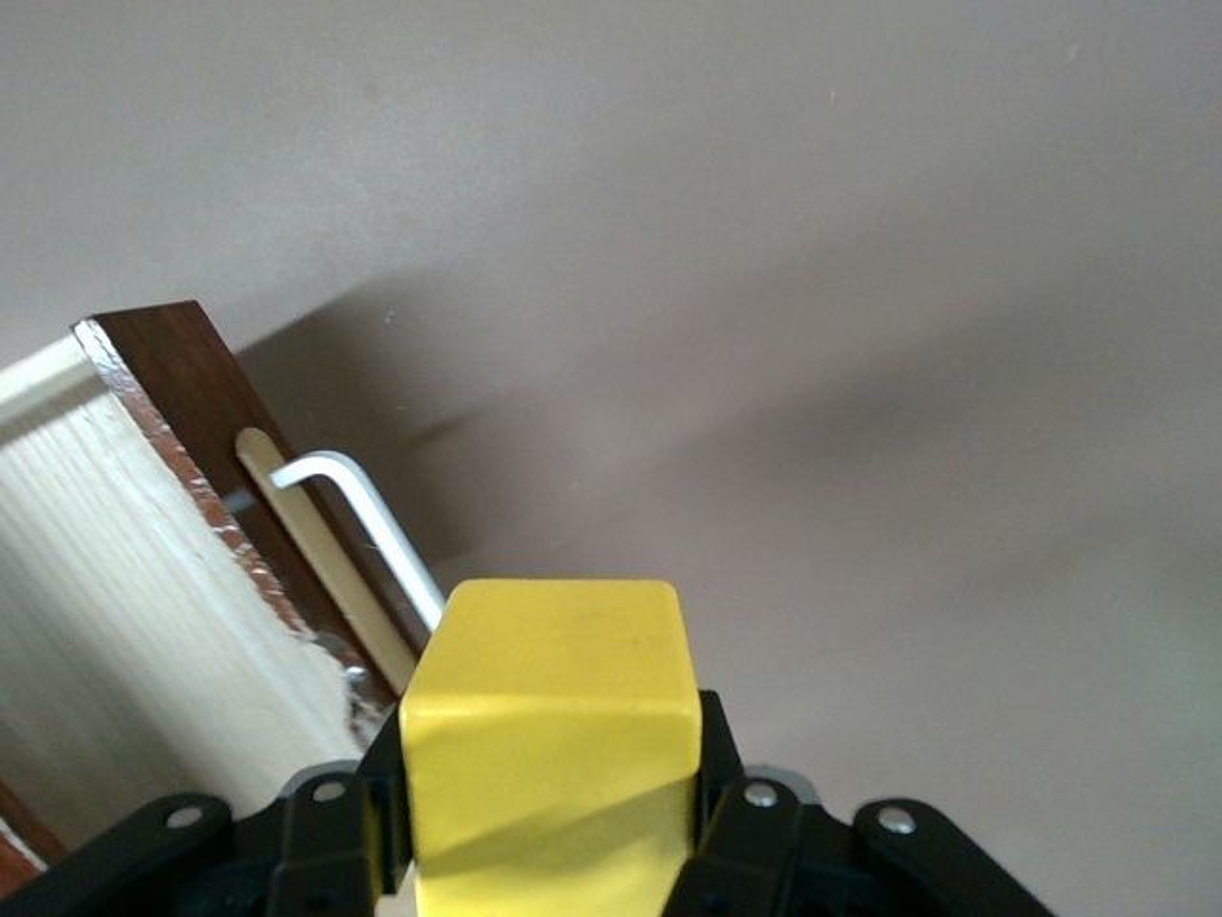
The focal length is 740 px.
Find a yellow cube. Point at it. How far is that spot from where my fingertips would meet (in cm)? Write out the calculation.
Where the fingertips would meet: pixel (567, 730), depth ≈ 16.4 cm
Yellow cube: pixel (548, 711), depth ≈ 12.1 cm
Forward = object depth - fingertip depth = 12.1 - 16.4 = -4.3 cm
Right of the fingertips ≈ 0.0 cm
Down from the fingertips ≈ -1.9 cm
Straight-line distance = √(forward² + right² + down²) = √((-4.3)² + 0.0² + (-1.9)²) = 4.7 cm
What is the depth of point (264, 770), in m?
0.392
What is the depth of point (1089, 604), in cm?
50.3
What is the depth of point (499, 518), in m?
0.474
